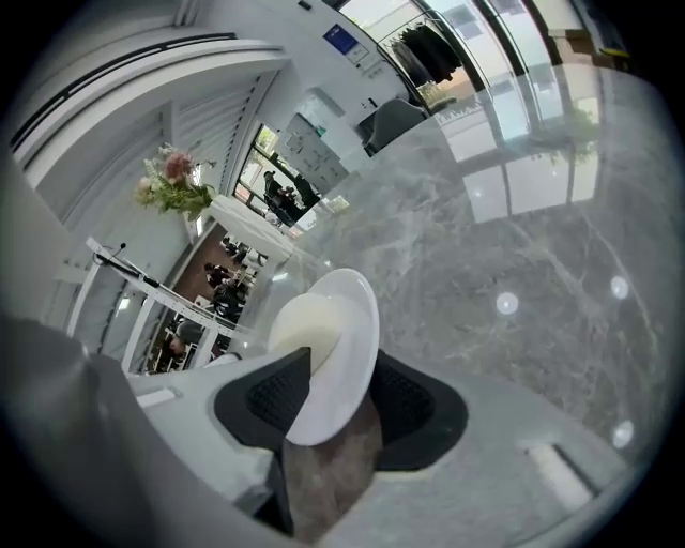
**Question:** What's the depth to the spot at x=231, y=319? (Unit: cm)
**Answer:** About 100 cm.

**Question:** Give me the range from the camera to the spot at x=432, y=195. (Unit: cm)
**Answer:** Maybe 14 cm.

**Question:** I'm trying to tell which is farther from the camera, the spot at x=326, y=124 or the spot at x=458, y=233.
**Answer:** It's the spot at x=326, y=124.

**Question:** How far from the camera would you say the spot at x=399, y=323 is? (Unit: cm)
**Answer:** The spot at x=399, y=323 sits about 11 cm away.

